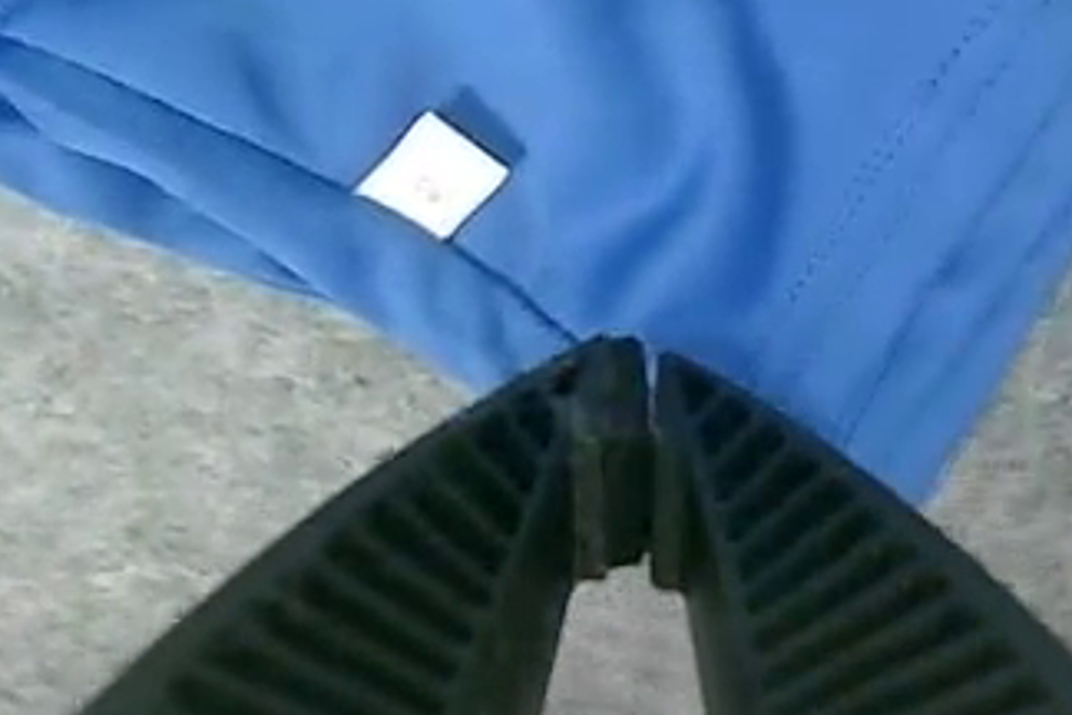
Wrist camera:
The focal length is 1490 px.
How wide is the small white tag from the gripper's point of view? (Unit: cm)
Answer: 1.5
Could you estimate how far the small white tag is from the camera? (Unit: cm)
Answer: 21.4
